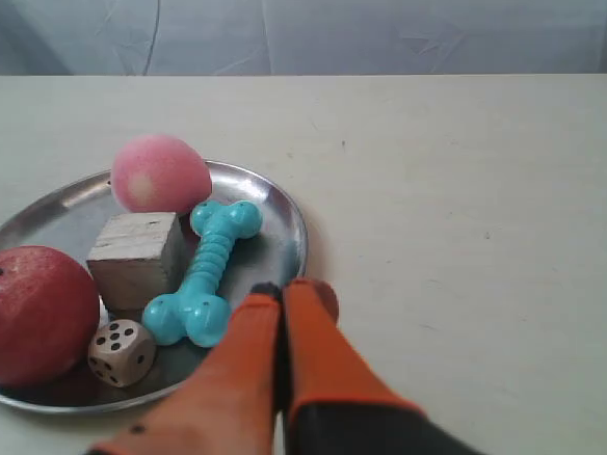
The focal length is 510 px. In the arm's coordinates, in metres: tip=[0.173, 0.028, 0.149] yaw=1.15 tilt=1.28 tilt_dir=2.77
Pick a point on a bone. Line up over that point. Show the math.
Bone: at (205, 269)
Going straight down, the gripper lands: below the image
Offset right in the image ≈ -0.071 m
Offset up in the image ≈ 0.169 m
Image right, in the arm's axes = (cos(yaw), sin(yaw)) = (cos(1.15), sin(1.15)) = (0.408, 0.913)
Image up, in the arm's axes = (-sin(yaw), cos(yaw)) = (-0.913, 0.408)
Move = offset right · image right + offset up · image up = -0.071 · (0.408, 0.913) + 0.169 · (-0.913, 0.408) = (-0.183, 0.004) m
Target = tip + move = (0.173, 0.028) + (-0.183, 0.004) = (-0.010, 0.032) m
Length of the move = √((-0.183)² + 0.004²) = 0.183 m
Lined up before moving (within 0.02 m)? 0.183 ≥ 0.02, so no
